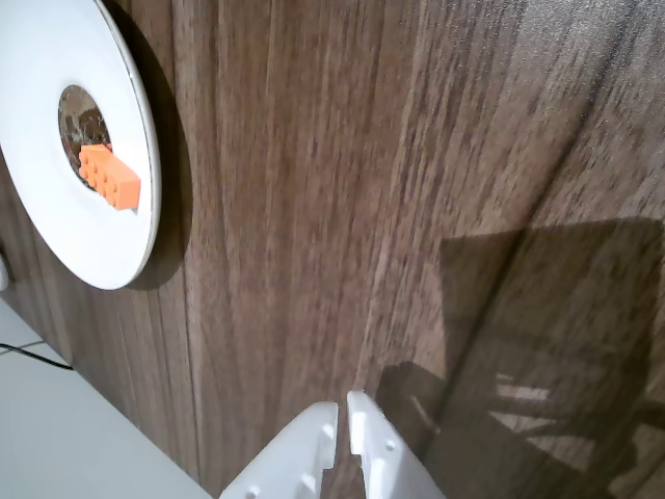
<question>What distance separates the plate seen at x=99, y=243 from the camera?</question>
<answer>22.8 cm</answer>
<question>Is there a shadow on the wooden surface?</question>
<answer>Yes, there are shadows on the wooden surface.</answer>
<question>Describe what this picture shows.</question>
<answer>An orange toy brick sits on a white plate on a brown wood-grain surface, with white gripper fingers at the bottom edge.</answer>
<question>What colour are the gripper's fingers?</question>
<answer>White</answer>
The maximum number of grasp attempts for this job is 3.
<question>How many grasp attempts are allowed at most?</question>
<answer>3 attempts</answer>
